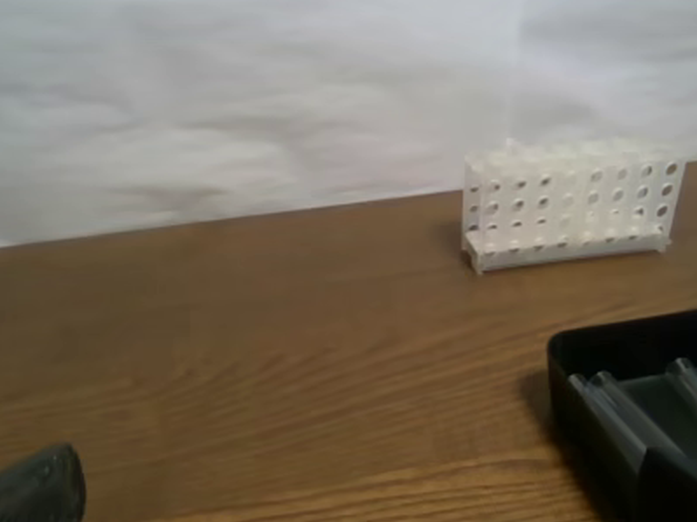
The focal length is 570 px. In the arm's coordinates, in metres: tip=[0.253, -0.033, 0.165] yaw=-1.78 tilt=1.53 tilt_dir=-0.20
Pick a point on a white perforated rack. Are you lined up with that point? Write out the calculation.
White perforated rack: pixel (563, 201)
Going straight down, the gripper lands: below the image
Offset right in the image: about 0.155 m
Offset up in the image: about 0.383 m
Image right, in the arm's axes = (cos(yaw), sin(yaw)) = (cos(-1.78), sin(-1.78)) = (-0.208, -0.978)
Image up, in the arm's axes = (-sin(yaw), cos(yaw)) = (0.978, -0.208)
Move = offset right * image right + offset up * image up = 0.155 * (-0.208, -0.978) + 0.383 * (0.978, -0.208) = (0.342, -0.231) m
New position = tip + move = (0.253, -0.033) + (0.342, -0.231) = (0.595, -0.264) m
Distance to move = sqrt(0.342^2 + (-0.231)^2) = 0.413 m
Lined up (within 0.02 m)? 0.413 >= 0.02, so no
